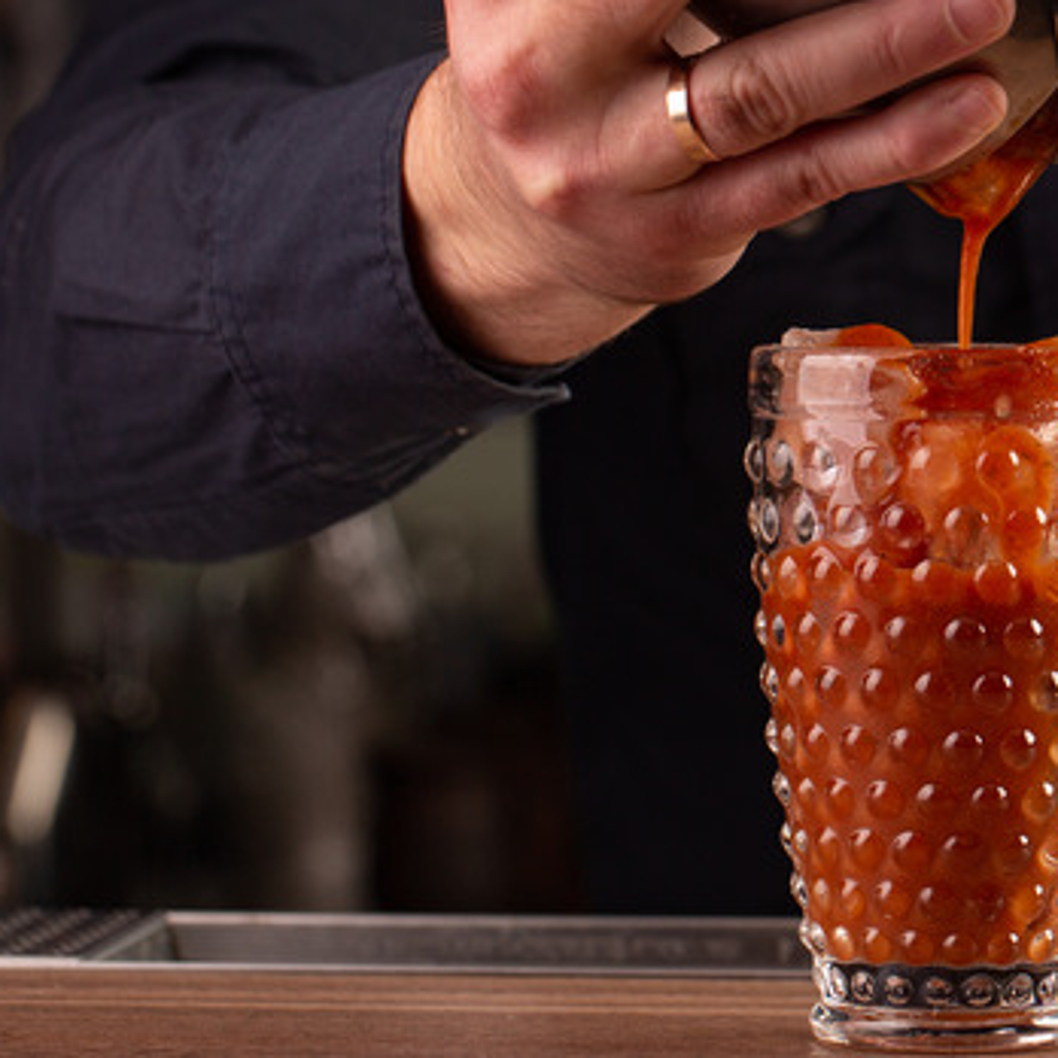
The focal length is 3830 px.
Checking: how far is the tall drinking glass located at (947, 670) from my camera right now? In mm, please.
834 millimetres
